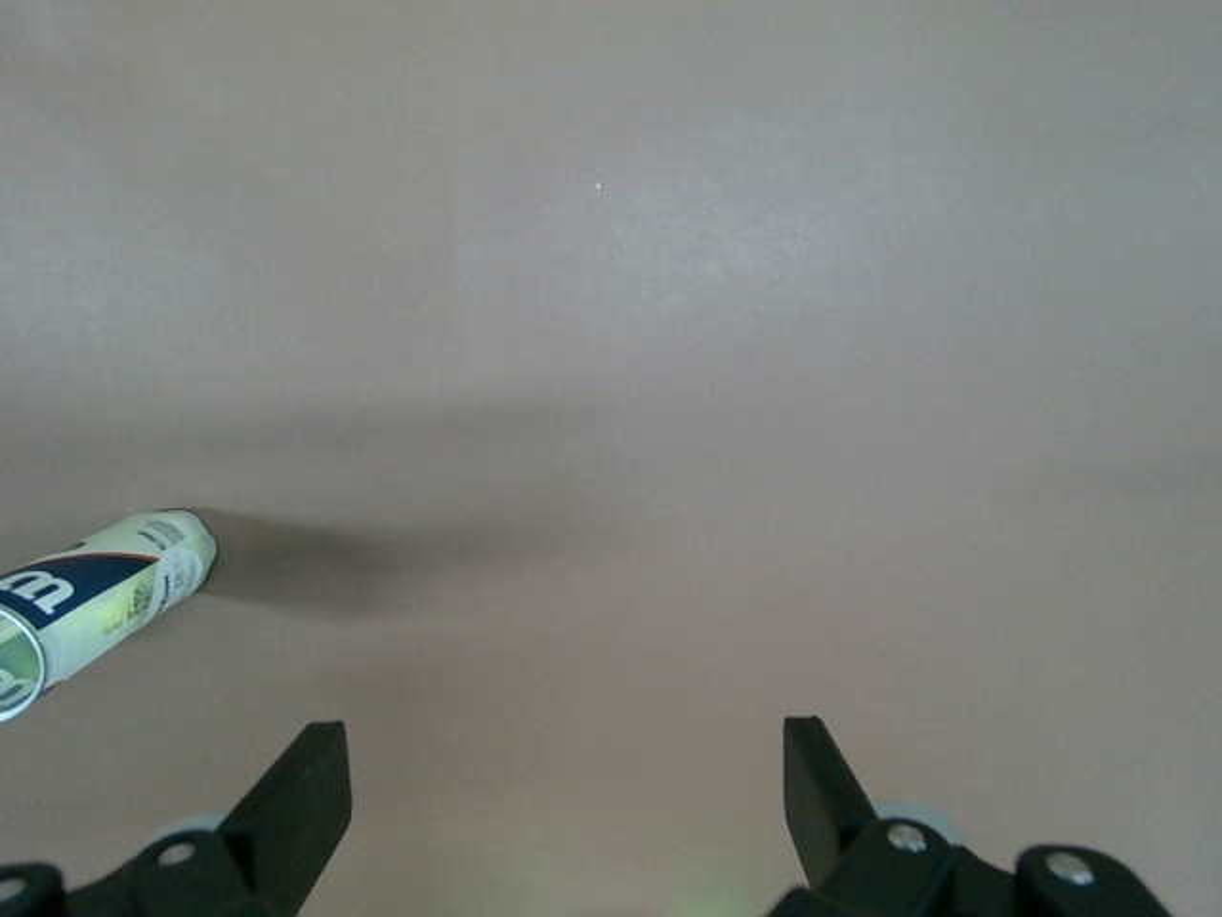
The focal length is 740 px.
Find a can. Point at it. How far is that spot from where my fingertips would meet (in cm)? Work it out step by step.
Where the fingertips would meet: at (566, 730), depth ~ 16.4 cm
Can: at (86, 597), depth ~ 45.8 cm
Ahead = object depth - fingertip depth = 45.8 - 16.4 = 29.4 cm
Right of the fingertips ~ -32.0 cm
Down from the fingertips ~ 2.5 cm
Straight-line distance = sqrt(ahead**2 + right**2 + down**2) = sqrt(29.4**2 + (-32.0)**2 + 2.5**2) = 43.5 cm
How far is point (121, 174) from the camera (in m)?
0.549
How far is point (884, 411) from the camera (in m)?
0.601
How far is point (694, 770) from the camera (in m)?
0.661
